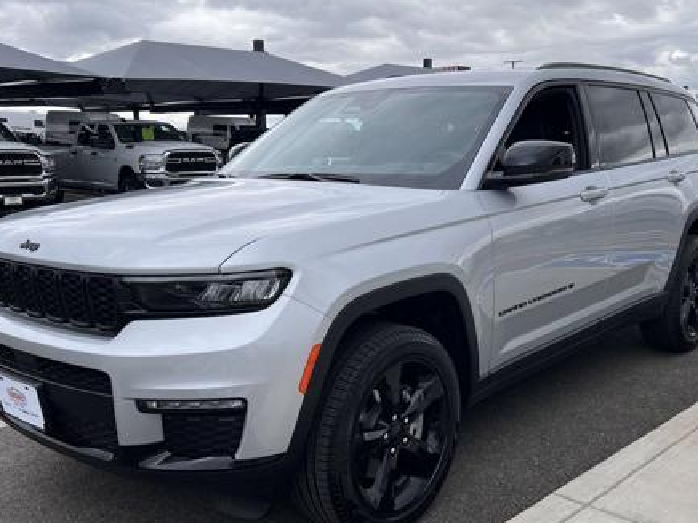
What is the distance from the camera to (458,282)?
3091 mm

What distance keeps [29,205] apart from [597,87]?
1396cm

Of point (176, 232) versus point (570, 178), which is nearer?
point (176, 232)

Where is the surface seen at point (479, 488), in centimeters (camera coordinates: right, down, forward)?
(57, 99, 339)

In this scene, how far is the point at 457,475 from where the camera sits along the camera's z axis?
3510 millimetres

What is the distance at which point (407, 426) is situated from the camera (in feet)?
9.70

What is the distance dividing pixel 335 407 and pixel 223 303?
522 mm

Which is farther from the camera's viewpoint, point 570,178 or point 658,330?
point 658,330

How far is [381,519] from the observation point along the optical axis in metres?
2.88

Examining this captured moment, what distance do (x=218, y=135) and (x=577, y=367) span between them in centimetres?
3063

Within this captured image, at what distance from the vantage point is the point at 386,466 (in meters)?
2.90

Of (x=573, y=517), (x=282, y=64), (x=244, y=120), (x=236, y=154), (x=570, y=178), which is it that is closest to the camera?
(x=573, y=517)

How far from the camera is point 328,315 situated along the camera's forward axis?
2559 mm

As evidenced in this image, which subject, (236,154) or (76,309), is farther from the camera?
(236,154)

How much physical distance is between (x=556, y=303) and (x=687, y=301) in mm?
1937

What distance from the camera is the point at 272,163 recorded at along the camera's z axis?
160 inches

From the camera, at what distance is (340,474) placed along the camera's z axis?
8.70 feet

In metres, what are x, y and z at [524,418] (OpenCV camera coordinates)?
(0.94, 0.84, 4.19)

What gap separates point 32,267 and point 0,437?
1.65 meters

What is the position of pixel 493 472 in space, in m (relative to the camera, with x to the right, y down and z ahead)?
(0.66, 0.96, 3.54)

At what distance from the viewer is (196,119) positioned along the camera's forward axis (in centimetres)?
3807

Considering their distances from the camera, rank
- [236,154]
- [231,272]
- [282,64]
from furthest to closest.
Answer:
[282,64] > [236,154] > [231,272]

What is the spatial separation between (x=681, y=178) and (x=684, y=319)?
941 millimetres
